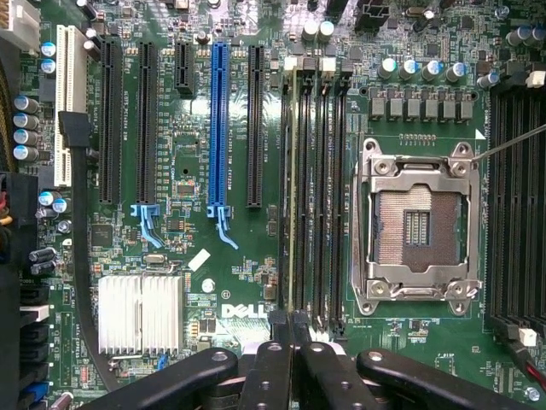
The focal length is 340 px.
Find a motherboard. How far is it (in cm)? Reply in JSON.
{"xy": [283, 149], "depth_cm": 19.4}
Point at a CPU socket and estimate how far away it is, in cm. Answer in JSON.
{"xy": [414, 204], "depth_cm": 19.5}
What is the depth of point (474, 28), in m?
0.199
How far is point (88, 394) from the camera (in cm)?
19.2
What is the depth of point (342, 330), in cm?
18.4
